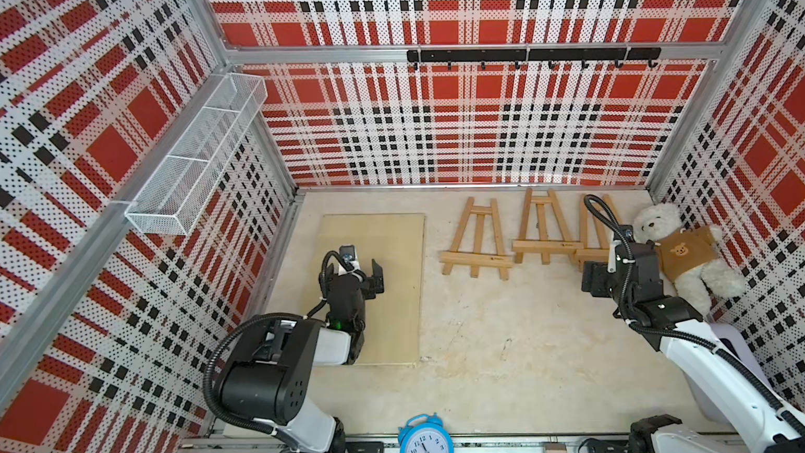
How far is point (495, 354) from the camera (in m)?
0.89
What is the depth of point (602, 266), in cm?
75.2
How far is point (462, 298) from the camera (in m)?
0.99
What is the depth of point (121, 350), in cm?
64.5
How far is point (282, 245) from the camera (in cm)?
112.2
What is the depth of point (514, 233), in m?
1.12
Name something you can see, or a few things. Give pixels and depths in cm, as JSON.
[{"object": "blue alarm clock", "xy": [426, 444], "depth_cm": 75.0}, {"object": "white wire mesh basket", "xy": [173, 193], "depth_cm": 70.7}]
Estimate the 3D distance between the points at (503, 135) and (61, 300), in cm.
99.5
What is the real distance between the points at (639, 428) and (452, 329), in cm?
43.4
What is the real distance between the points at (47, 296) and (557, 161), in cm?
116.8
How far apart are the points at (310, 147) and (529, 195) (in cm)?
68.6
